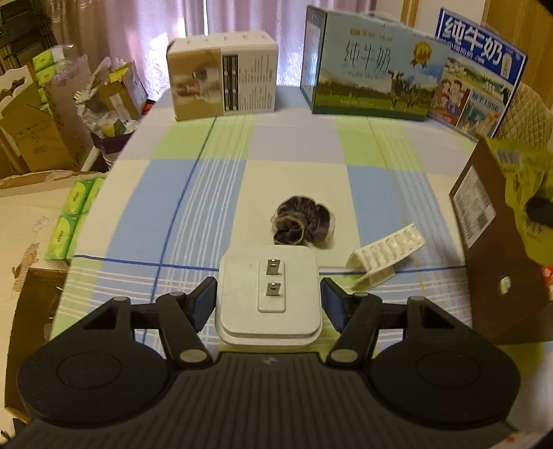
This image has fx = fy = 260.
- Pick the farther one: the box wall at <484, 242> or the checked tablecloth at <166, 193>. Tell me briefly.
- The farther one is the checked tablecloth.
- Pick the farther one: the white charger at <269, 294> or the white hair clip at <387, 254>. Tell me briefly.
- The farther one is the white hair clip.
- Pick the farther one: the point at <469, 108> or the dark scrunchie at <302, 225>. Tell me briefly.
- The farther one is the point at <469, 108>.
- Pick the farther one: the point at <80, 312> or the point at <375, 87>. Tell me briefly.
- The farther one is the point at <375, 87>.
